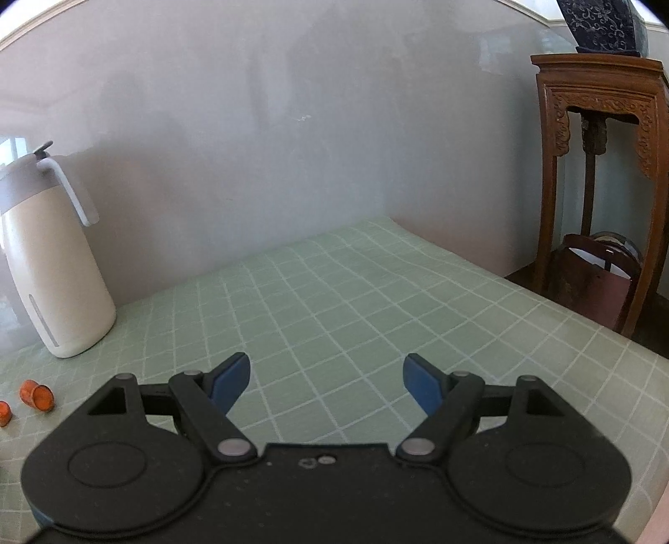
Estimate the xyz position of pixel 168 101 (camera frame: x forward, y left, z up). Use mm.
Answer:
(343, 227, 262)

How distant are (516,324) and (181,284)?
0.430 m

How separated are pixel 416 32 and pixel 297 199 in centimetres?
40.8

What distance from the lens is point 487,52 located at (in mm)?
496

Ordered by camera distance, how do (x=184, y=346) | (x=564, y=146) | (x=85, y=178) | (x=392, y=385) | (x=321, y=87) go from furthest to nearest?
(x=564, y=146) > (x=321, y=87) > (x=85, y=178) > (x=184, y=346) > (x=392, y=385)

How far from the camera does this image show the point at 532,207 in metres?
0.715

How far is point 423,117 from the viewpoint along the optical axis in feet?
1.651

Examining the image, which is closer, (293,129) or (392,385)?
(392,385)

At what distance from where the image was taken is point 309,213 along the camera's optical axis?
0.489 metres

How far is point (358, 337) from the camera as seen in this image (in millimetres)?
263

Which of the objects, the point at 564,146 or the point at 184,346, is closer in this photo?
the point at 184,346

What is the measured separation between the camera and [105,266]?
0.388 metres

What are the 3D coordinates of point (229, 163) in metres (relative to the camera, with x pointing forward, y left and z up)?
(0.415, 0.145, 0.178)

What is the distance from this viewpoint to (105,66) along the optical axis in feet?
0.907

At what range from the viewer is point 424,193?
56.0cm

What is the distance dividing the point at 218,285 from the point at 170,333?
107 mm

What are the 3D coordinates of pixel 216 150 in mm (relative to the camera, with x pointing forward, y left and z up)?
(400, 162, 195)

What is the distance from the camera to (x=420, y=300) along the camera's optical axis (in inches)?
11.61

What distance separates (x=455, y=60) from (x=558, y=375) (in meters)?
0.618

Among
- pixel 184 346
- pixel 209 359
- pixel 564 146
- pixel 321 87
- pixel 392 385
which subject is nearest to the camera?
pixel 392 385

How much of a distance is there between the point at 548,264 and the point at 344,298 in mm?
587

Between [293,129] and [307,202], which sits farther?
[307,202]

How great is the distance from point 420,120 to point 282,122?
0.262 metres
